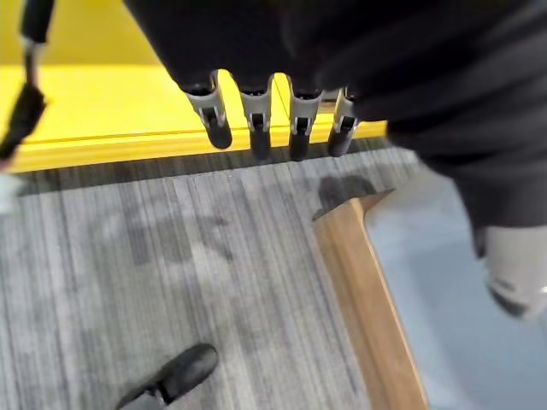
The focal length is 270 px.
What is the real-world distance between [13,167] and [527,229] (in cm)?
53.0

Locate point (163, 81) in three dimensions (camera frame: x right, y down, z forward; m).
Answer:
(-0.186, -0.224, 0.430)

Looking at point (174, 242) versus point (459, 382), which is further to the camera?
point (174, 242)

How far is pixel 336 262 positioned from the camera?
66.3 centimetres

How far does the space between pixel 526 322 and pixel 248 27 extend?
1.425 feet

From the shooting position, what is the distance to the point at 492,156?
6.7cm

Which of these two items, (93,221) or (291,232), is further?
(291,232)

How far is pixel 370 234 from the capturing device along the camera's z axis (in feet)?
1.771

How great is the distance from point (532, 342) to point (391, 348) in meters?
0.278

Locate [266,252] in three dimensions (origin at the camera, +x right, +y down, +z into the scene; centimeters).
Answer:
(-3.2, 7.5, 63.2)

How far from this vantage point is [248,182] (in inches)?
26.42

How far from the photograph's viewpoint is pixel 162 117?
16.15 inches

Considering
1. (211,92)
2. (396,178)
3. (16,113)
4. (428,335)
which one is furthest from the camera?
(396,178)

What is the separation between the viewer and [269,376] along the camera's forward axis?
55.7cm

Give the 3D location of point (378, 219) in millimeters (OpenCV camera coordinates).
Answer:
(189, -2, 511)

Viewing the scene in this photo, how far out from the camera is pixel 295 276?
2.082ft

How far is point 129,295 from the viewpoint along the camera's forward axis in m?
0.523

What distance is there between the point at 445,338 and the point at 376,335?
18.1cm

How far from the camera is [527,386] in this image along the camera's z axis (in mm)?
336

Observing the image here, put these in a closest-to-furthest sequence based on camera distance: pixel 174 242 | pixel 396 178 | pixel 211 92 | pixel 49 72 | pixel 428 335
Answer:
pixel 211 92 → pixel 49 72 → pixel 428 335 → pixel 174 242 → pixel 396 178

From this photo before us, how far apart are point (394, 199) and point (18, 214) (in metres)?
0.694

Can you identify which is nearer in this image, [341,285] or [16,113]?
[16,113]

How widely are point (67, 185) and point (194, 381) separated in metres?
0.463
